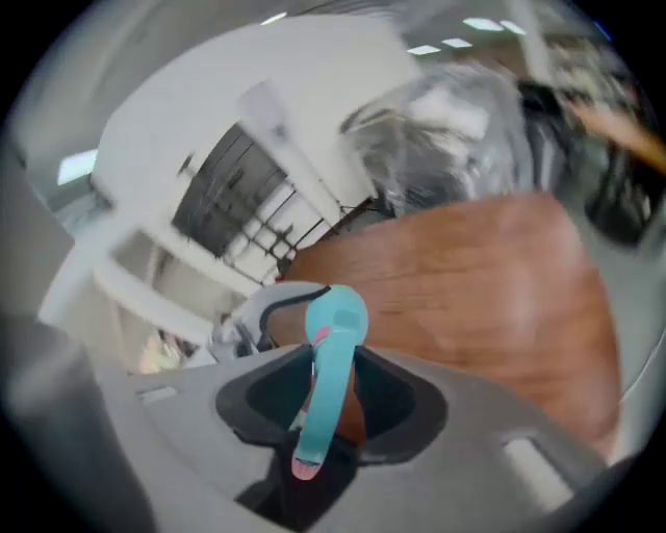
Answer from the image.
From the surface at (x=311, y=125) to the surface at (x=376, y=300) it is 162 centimetres.
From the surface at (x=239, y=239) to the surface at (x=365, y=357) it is 185 centimetres.
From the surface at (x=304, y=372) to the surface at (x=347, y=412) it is 28 centimetres.
